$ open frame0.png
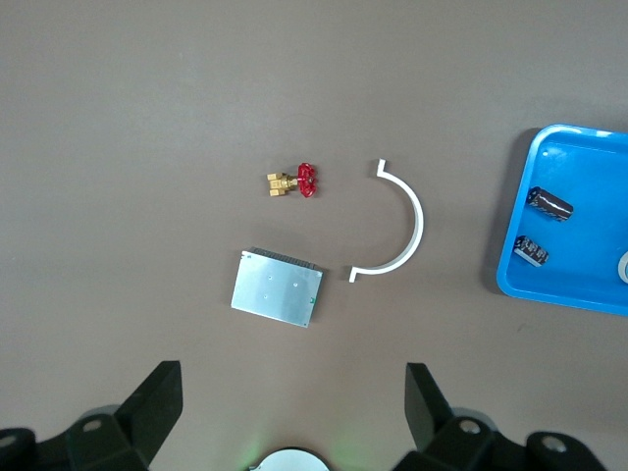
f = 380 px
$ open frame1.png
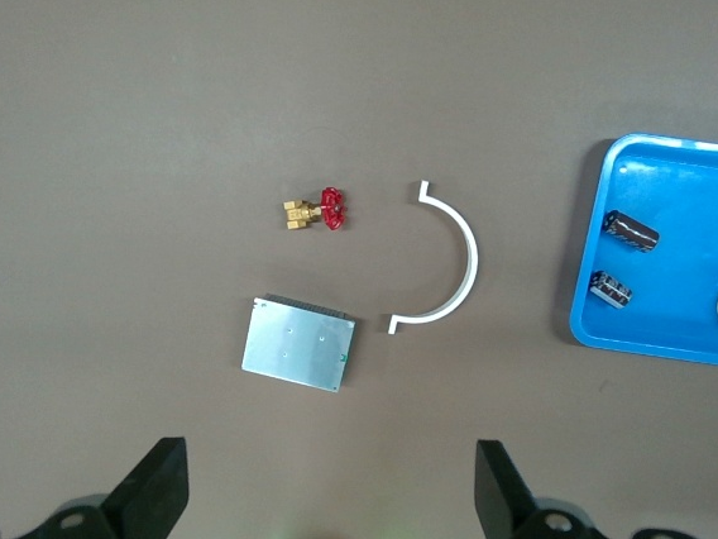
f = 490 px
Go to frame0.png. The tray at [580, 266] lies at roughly 60.3cm from the camera.
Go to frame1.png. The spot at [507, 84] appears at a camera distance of 59.8cm.
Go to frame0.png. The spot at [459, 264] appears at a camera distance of 61.5cm.
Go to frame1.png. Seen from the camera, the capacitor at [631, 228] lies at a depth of 58.9cm.
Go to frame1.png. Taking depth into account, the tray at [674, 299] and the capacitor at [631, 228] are 12.5cm apart.
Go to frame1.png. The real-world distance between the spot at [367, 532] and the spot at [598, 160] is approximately 59.9cm.
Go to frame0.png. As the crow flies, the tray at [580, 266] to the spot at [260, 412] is 59.9cm.
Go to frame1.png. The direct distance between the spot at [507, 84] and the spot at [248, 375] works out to 50.4cm.
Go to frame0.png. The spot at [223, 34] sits 56.7cm from the camera.
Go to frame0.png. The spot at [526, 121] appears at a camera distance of 56.6cm.
